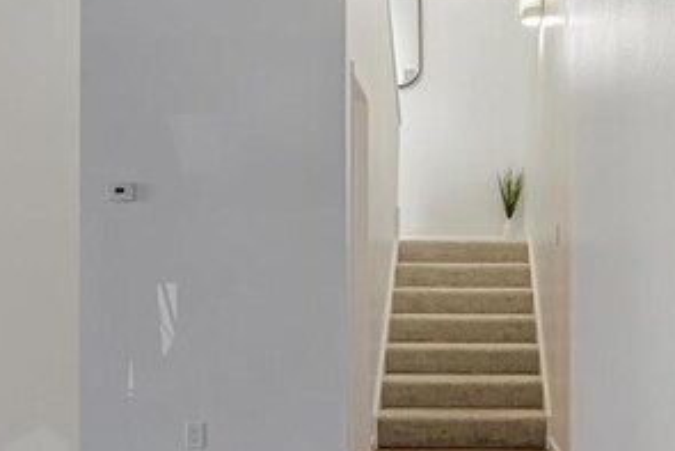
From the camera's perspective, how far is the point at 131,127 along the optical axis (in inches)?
173

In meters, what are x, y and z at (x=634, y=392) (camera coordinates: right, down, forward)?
(0.87, 0.49, 2.62)

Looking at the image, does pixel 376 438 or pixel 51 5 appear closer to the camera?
pixel 51 5

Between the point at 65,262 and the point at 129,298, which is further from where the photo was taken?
the point at 129,298

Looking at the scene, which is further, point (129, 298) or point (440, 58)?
point (440, 58)

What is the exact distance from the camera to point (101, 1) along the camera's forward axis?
447 cm

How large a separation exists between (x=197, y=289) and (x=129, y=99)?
92 centimetres

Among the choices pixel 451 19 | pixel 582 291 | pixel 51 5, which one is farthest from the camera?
pixel 451 19

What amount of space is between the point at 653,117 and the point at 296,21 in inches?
88.9

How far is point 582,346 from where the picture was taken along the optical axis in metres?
3.80

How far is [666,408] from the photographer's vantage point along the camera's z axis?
2194 mm

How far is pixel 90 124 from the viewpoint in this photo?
443 centimetres

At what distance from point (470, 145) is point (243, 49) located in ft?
12.7

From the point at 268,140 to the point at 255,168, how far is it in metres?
0.14

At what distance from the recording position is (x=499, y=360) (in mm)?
5687

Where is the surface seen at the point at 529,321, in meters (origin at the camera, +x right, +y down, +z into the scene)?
(1.27, 0.64, 6.03)

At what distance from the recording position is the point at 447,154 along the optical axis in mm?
7950

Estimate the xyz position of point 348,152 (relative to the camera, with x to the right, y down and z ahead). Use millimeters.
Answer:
(60, -333, 4331)

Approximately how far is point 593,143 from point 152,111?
2.03m

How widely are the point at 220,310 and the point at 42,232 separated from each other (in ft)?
9.40

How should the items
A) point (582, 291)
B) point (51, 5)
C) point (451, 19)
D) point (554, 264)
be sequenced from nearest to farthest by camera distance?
point (51, 5)
point (582, 291)
point (554, 264)
point (451, 19)

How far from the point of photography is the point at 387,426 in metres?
5.18

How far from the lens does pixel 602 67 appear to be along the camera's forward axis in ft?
11.0
